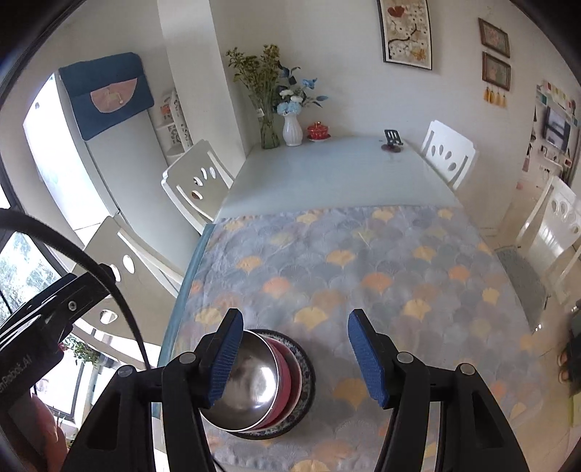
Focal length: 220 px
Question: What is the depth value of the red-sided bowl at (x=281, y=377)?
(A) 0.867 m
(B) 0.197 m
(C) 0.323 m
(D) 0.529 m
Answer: (B)

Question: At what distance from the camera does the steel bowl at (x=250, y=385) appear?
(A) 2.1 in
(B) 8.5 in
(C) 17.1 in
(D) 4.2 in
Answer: (B)

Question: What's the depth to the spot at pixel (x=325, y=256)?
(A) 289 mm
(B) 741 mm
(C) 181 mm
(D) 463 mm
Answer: (D)

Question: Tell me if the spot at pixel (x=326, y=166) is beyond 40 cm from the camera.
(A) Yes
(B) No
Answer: (A)

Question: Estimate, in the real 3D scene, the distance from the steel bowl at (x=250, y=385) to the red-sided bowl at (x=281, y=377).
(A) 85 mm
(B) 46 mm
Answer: (B)

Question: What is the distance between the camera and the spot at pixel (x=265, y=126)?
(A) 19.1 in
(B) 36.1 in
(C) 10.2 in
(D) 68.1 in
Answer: (B)

